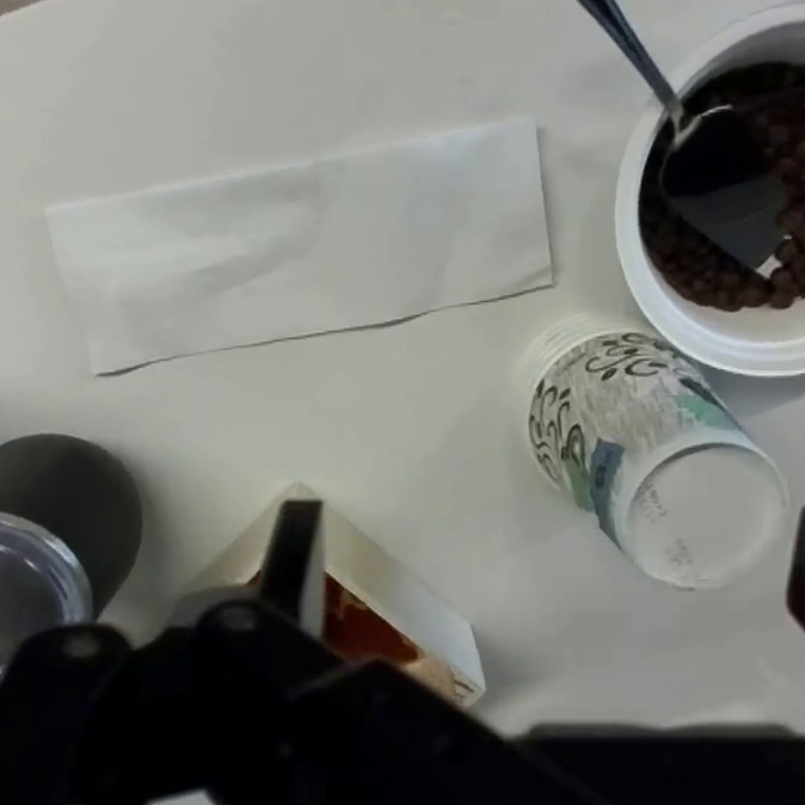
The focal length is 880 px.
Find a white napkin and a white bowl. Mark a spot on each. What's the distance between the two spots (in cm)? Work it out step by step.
White napkin: pixel (386, 234), depth ≈ 42.2 cm
White bowl: pixel (757, 342), depth ≈ 41.5 cm
Difference in the image plane ≈ 18.3 cm
Depth difference = 42.2 - 41.5 = 0.7 cm
Straight-line distance = √(difference in the image plane² + depth difference²) = √(18.3² + 0.7²) = 18.3 cm
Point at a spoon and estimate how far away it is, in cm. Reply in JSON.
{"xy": [725, 192], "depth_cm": 39.3}
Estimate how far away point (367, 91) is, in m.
0.401
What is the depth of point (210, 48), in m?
0.393
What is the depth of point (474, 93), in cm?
40.3
